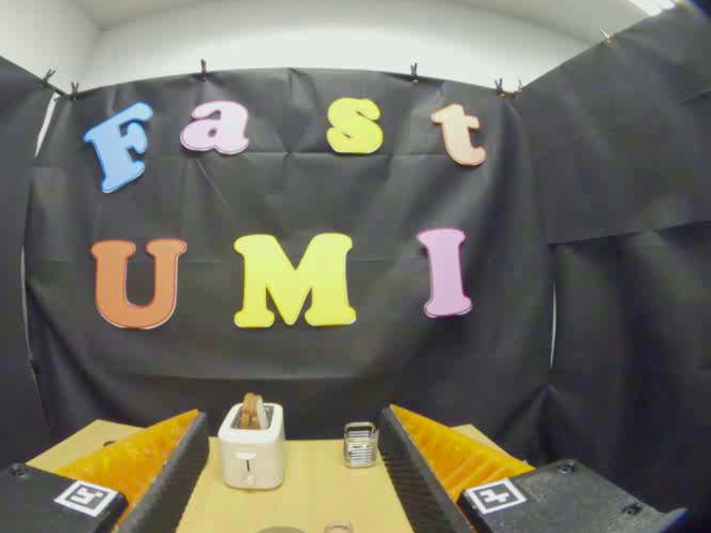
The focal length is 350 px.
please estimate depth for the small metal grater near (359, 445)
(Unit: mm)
The small metal grater near (359, 445) has a depth from the camera of 708 mm.
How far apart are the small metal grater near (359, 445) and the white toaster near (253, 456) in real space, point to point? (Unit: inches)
Measured point to point, the small metal grater near (359, 445) and the white toaster near (253, 456) are 10.3 in apart.
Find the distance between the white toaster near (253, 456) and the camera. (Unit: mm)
Looking through the camera, the white toaster near (253, 456) is about 549 mm away.
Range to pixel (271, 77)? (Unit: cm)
In this image, the depth of pixel (271, 77) is roughly 108.5 cm.
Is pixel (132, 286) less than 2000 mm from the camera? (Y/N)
Y
